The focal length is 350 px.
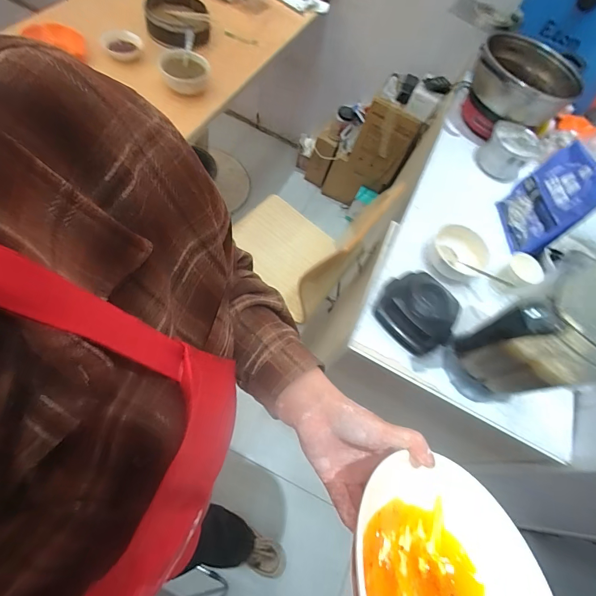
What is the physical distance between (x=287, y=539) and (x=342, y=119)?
184.5cm

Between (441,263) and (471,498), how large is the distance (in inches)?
20.80

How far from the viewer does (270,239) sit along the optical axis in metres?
1.282

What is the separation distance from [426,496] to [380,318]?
0.400 m

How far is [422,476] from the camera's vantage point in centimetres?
31.6

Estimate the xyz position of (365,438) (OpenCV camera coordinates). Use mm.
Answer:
(58, 121, 301)

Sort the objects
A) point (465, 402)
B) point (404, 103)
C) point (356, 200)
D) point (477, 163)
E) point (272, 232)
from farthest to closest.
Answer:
point (356, 200), point (404, 103), point (272, 232), point (477, 163), point (465, 402)

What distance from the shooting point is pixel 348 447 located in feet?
1.068

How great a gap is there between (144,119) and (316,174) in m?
1.936

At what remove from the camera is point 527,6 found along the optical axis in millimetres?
1024

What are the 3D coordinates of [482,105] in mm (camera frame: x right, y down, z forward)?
(530, -553, 1006)

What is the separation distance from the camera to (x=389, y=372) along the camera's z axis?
0.651 metres

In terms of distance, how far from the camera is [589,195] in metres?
0.720

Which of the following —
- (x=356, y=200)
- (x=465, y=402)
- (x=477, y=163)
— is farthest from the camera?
(x=356, y=200)

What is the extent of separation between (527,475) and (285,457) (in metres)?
0.807

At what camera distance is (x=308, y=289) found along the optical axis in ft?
3.436

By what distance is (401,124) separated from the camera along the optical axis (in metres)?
1.494

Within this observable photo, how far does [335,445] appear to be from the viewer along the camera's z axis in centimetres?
32.0

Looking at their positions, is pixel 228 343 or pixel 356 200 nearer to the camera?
pixel 228 343

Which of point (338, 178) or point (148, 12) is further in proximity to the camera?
point (338, 178)

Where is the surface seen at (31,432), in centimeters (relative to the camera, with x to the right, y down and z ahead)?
(-11.3, 5.7, 14.8)

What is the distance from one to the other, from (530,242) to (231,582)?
137.9 cm

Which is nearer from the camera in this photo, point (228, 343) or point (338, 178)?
point (228, 343)
